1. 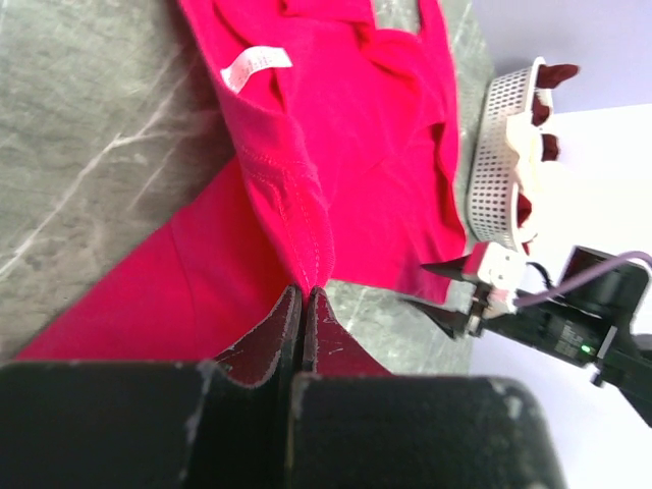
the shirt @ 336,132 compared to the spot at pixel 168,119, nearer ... the spot at pixel 168,119
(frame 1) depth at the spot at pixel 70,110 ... 202 millimetres
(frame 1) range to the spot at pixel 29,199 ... 191 millimetres
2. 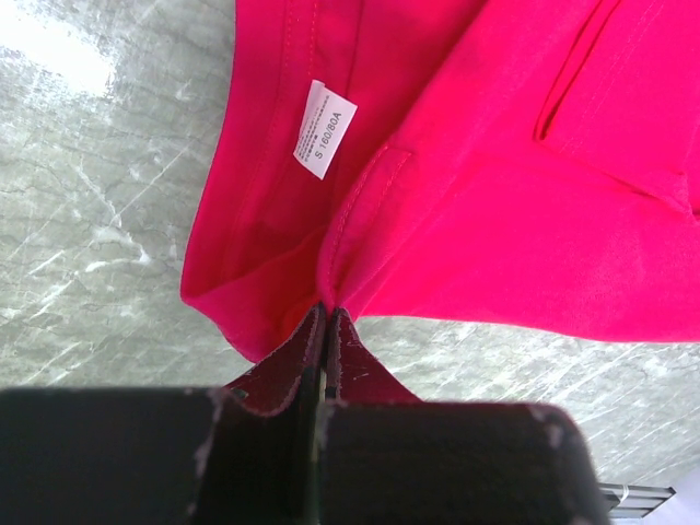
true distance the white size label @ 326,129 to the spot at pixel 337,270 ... 52 millimetres
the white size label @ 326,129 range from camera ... 152 millimetres
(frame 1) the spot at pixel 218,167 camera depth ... 277 millimetres
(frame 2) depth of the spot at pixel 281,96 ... 152 millimetres
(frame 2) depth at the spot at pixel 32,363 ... 189 millimetres
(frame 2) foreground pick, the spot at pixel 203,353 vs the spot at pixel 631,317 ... the spot at pixel 203,353
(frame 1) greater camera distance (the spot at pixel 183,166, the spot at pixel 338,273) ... the spot at pixel 338,273
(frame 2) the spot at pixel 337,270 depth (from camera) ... 164 millimetres
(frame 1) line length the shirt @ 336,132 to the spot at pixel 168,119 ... 159 millimetres
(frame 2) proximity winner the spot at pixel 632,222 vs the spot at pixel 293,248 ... the spot at pixel 293,248
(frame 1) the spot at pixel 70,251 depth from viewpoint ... 208 millimetres
